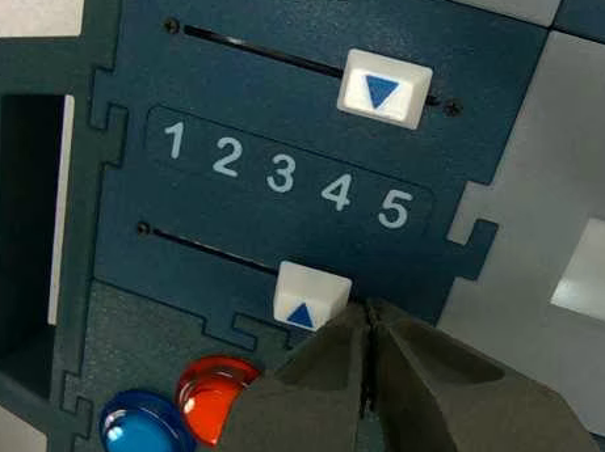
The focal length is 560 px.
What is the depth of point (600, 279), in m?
0.137
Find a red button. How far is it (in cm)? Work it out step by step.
Pixel: (219, 376)
Edge pixels: (188, 426), (230, 358)
Span in the image = √((230 - 188)² + (426 - 358)²) = 80 px
Real span ≈ 2.4 cm
Depth = focal length · real span / span in the image = 560 · 2.4 / 80 = 16.8 cm
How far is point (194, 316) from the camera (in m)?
0.163
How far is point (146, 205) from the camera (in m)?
0.154
